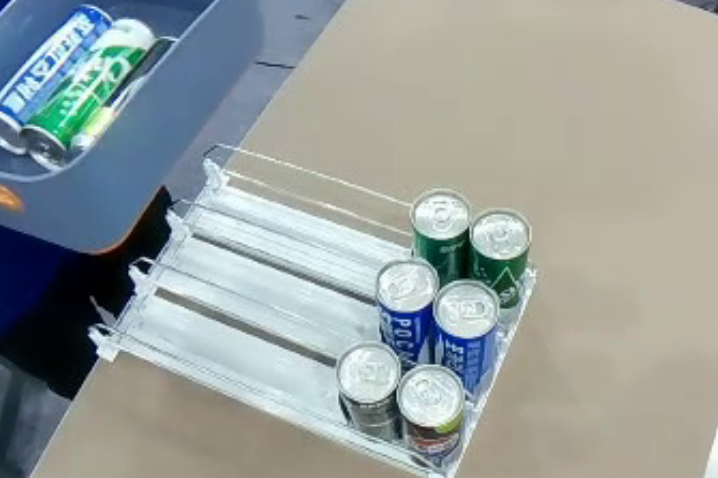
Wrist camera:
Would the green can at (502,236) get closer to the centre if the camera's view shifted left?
No
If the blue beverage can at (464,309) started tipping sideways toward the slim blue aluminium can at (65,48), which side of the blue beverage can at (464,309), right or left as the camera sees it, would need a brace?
Left
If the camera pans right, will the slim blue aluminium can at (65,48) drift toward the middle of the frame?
No
